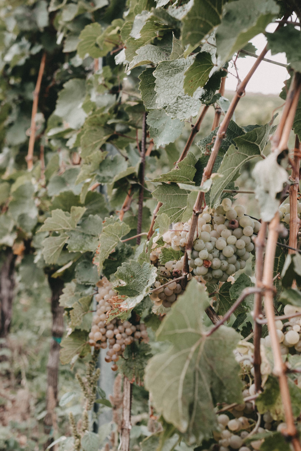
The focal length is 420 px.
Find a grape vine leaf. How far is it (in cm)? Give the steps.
Position in the image: (193, 366)
Edge pixels: (193, 278), (197, 442)
Apparent size = sqrt((197 - 193)^2 + (442 - 278)^2) = 164 px
True size: about 13.9 cm
Distance from the camera = focal length * true size / apparent size = 420 * 13.9 / 164 = 35.6 cm
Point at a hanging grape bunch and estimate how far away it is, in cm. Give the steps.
Position in the image: (207, 250)
Edge pixels: (151, 295), (250, 218)
Apparent size = sqrt((250 - 151)^2 + (295 - 218)^2) = 125 px
True size: about 15.1 cm
Distance from the camera = focal length * true size / apparent size = 420 * 15.1 / 125 = 50.7 cm
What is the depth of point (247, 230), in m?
0.50
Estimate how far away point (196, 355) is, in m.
0.37
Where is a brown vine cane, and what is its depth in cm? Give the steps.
Position in the image: (212, 159)
Edge pixels: (182, 286), (265, 48)
Apparent size = sqrt((265 - 182)^2 + (286 - 48)^2) = 252 px
True size: about 26.9 cm
Distance from the camera = focal length * true size / apparent size = 420 * 26.9 / 252 = 44.8 cm
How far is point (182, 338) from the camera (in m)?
0.36
